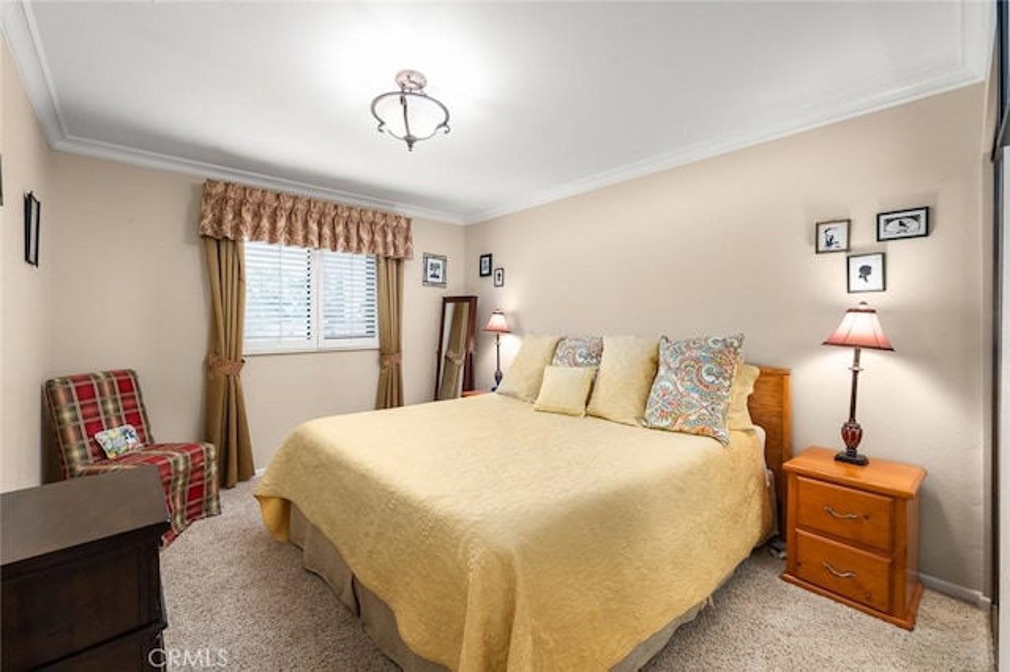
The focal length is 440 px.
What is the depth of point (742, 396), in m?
2.539
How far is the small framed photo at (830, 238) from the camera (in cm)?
244.7
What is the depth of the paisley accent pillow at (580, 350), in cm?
323.8
